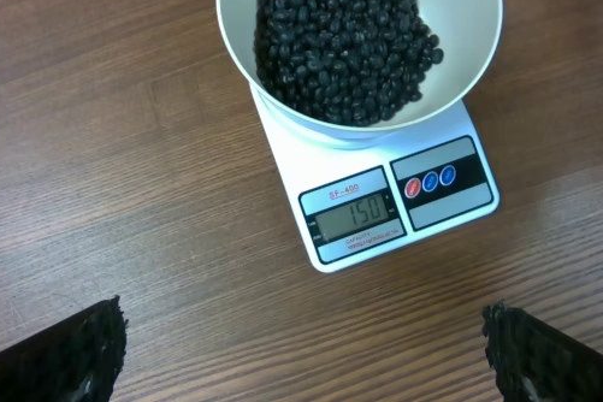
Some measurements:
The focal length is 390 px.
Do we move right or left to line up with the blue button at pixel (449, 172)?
right
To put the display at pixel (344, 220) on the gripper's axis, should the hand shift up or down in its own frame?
down
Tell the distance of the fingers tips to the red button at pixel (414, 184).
215 mm
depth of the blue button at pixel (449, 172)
295 mm
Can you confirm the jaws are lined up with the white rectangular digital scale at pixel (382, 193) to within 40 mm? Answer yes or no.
no
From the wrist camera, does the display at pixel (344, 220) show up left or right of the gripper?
right
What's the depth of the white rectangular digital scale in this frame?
291 mm
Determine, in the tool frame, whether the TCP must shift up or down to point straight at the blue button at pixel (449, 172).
down
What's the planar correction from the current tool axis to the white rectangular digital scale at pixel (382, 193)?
50 mm to the right; 60 mm down
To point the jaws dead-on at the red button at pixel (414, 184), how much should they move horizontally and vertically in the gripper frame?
75 mm to the right; 56 mm down
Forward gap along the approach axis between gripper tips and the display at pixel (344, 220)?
177 mm
